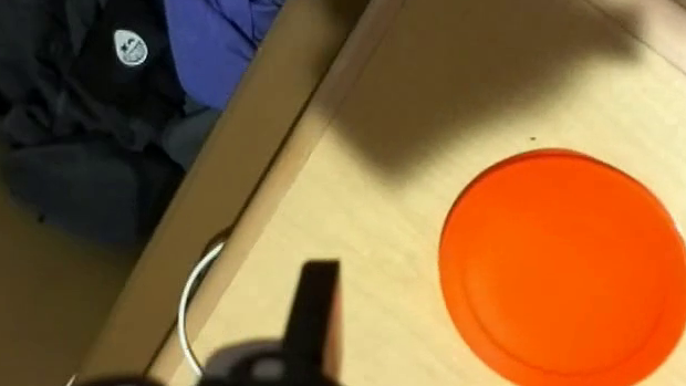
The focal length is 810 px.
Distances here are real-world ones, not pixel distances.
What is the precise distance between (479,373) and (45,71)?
0.60m

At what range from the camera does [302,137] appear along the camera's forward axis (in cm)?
54.9

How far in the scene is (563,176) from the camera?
0.47 metres

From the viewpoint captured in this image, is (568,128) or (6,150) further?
(6,150)

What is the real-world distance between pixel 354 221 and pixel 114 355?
12.62 inches

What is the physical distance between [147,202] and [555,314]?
51.0cm

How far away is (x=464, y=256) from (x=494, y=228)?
26mm

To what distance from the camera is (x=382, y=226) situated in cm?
53.5

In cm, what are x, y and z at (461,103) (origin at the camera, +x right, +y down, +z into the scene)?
(7.3, -5.5, 49.3)

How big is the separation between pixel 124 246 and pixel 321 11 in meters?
0.42

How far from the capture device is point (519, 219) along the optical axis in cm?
48.4

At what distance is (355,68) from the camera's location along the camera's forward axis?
1.700 feet

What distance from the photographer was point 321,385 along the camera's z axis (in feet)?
0.37

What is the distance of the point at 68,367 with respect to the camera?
2.648 ft

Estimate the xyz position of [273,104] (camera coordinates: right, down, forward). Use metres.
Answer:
(-0.052, -0.068, 0.632)

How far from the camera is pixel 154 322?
69.9 cm

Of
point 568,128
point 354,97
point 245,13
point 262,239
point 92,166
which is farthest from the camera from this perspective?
point 92,166

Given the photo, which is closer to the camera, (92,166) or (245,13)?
(245,13)

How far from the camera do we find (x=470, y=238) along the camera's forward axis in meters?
0.50

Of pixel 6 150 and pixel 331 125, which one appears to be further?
pixel 6 150

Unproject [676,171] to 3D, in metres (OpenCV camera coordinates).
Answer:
(0.190, -0.012, 0.449)

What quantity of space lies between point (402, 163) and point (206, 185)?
22.1cm

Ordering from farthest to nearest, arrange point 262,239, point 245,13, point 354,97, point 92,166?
1. point 92,166
2. point 245,13
3. point 262,239
4. point 354,97
